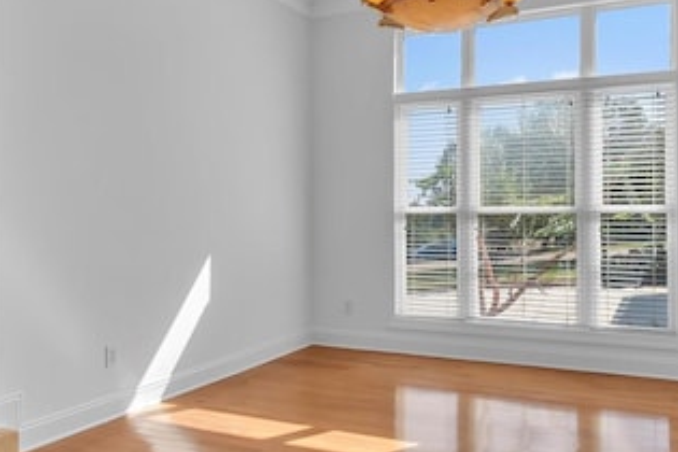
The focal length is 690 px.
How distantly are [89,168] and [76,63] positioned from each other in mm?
586

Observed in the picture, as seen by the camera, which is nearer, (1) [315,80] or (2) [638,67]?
(2) [638,67]

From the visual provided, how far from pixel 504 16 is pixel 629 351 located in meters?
3.12

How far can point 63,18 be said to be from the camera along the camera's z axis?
12.4 ft

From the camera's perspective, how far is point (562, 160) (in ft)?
17.6

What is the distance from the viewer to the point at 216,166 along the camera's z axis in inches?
200

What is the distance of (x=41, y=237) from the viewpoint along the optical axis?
3641mm

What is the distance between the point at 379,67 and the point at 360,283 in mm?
1905

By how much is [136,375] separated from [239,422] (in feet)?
2.50

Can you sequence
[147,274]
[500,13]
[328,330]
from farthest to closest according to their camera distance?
[328,330], [147,274], [500,13]

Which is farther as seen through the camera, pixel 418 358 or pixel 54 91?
pixel 418 358

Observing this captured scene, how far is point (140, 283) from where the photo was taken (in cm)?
433

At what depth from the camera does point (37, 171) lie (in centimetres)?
362

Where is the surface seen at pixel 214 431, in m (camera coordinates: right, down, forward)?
(-0.70, 1.16, 3.85)

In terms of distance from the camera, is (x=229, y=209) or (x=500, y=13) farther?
(x=229, y=209)

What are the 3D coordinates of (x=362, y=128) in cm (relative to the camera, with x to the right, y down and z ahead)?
(21, -87, 612)

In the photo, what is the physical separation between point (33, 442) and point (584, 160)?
420cm

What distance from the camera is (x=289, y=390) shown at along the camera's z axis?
15.6ft

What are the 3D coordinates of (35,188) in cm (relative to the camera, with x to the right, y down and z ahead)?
(-158, -19, 360)

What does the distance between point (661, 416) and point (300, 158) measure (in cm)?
358

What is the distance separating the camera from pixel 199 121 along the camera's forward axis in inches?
192

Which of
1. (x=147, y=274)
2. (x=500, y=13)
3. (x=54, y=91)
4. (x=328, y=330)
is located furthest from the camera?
(x=328, y=330)

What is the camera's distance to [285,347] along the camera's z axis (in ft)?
19.5
